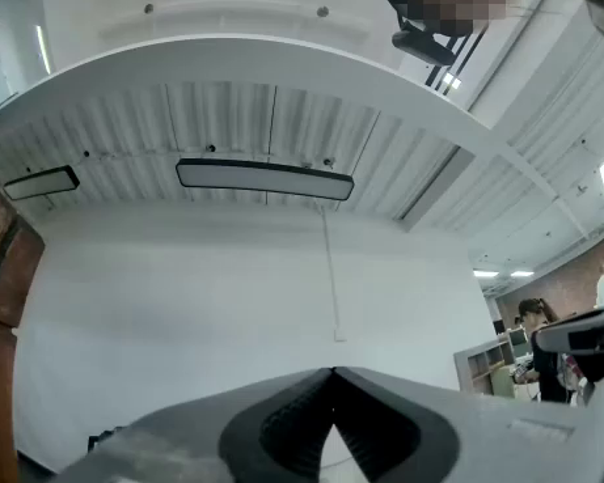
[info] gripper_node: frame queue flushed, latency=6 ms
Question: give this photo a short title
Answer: gripper view of a white-walled room

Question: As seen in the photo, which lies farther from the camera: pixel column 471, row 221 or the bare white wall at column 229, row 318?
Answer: Pixel column 471, row 221.

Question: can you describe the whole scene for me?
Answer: a fisheye camera looks across a grey surface toward a plain white wall, with black gripper fingers at the bottom edge. overhead there's a white ribbed ceiling with dark-framed light panels. on the right the room opens up, with some shelves and a person with dark hair in dark clothing.

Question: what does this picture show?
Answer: a wide-angle view from a gripper camera of a big white wall and a corrugated ceiling, with a dark-haired person off to the right.

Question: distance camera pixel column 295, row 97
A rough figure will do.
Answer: Around 117 cm.

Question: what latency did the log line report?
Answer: it reported a latency of 6 ms.

